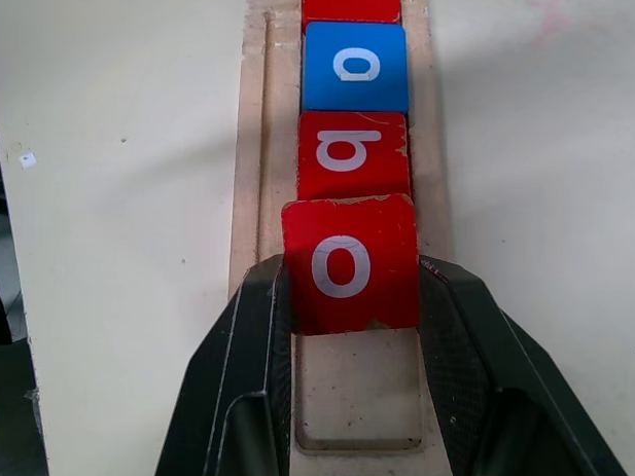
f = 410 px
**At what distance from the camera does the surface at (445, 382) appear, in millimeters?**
around 76 mm

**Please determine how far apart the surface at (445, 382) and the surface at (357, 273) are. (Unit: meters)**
around 0.029 m

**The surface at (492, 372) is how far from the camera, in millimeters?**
around 61 mm

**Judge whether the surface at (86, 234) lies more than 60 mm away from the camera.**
yes

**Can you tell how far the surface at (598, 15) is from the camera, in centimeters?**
around 15.2 cm

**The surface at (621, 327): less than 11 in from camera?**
yes

